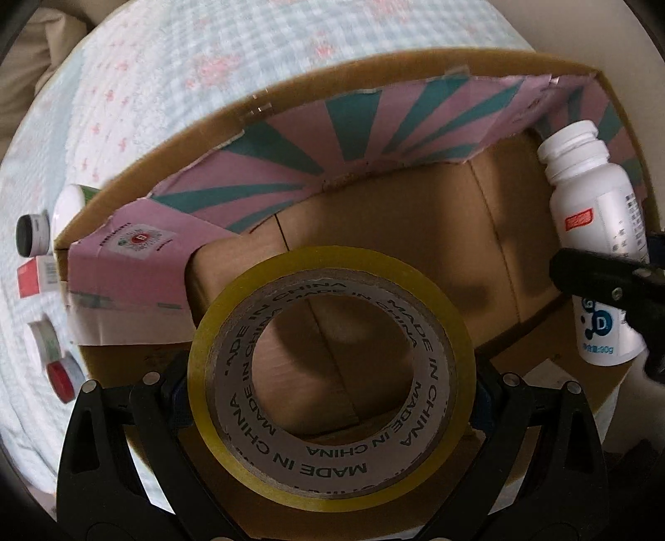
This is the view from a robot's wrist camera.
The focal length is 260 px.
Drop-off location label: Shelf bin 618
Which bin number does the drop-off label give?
Bin 618
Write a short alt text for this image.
A wrist-camera view of grippers handling items above an open cardboard box on a checked, floral cloth.
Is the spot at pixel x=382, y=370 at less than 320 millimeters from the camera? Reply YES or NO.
YES
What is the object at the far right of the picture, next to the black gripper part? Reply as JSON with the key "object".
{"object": "white plastic bottle"}
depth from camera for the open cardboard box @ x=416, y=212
157 millimeters
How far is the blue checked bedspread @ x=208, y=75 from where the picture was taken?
160 millimeters
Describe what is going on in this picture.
A black gripper is holding a roll of yellowish tape over an open cardboard box that sits on a patterned cloth. Another black gripper part on the right is by a white plastic bottle, and several small containers lie on the cloth to the left of the box.
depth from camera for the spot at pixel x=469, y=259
154 millimeters
